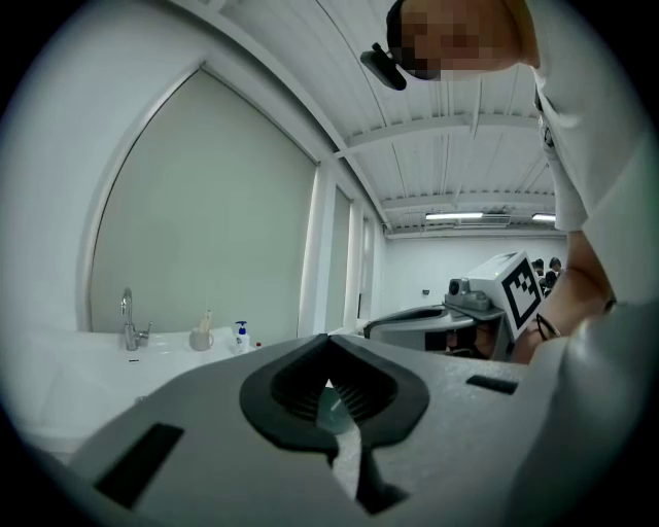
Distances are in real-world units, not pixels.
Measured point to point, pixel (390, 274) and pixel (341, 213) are 2.15 m apart.
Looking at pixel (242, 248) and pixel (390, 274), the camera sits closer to pixel (242, 248).
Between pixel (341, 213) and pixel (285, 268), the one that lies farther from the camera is pixel (341, 213).
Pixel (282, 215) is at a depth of 1.39 m.
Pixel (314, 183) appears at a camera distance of 1.79 m.
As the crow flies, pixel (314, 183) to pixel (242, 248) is 1.24 m.
